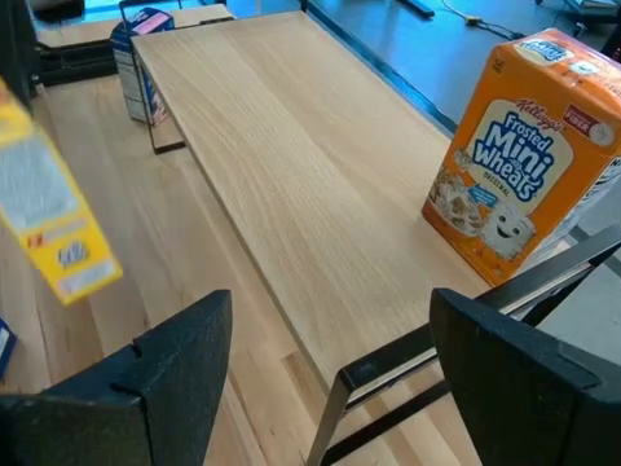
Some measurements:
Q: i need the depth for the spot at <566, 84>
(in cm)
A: That's 18.3 centimeters.
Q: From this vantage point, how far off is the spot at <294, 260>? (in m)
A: Maybe 0.257 meters.
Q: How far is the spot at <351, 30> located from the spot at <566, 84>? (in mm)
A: It's about 2840 millimeters.
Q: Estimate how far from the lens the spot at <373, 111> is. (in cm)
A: Roughly 36.6 centimeters from the viewpoint.
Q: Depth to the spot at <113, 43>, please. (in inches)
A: The camera is 19.1 inches from the spot at <113, 43>.
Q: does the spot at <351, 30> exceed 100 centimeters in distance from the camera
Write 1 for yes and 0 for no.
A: 1
